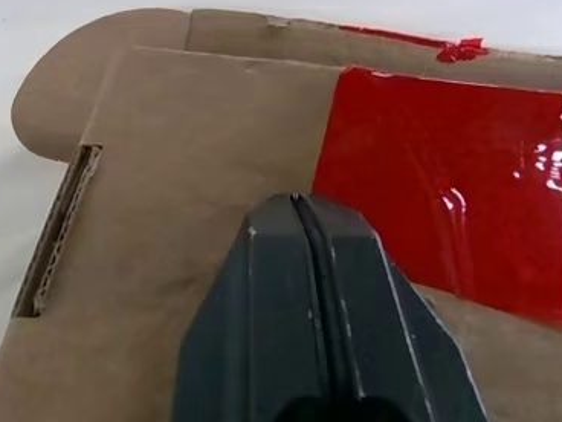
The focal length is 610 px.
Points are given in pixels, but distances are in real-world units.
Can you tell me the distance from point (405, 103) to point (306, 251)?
52 millimetres

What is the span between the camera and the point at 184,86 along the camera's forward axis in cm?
11.7

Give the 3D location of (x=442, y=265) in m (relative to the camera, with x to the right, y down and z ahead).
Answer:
(0.026, 0.009, 0.101)

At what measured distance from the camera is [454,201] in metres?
0.103

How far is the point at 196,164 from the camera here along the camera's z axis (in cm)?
11.0

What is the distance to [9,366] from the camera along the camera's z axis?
0.088 metres

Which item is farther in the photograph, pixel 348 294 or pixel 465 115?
pixel 465 115

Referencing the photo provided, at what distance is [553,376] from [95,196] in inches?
3.15

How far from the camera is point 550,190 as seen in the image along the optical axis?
10.4cm

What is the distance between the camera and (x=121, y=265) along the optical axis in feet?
0.328

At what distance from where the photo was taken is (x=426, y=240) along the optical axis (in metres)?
0.102

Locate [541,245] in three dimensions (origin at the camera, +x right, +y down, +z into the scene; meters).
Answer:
(0.042, 0.006, 0.100)

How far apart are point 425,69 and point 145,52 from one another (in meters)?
0.065

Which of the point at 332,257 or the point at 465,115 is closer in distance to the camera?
the point at 332,257

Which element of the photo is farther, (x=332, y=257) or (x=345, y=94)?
(x=345, y=94)

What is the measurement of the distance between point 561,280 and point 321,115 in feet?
0.161

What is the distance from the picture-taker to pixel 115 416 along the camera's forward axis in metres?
0.087

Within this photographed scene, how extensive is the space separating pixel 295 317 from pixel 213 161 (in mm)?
54

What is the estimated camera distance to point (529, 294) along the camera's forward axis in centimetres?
9.8

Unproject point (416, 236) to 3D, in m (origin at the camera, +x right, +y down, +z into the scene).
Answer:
(0.022, 0.004, 0.102)
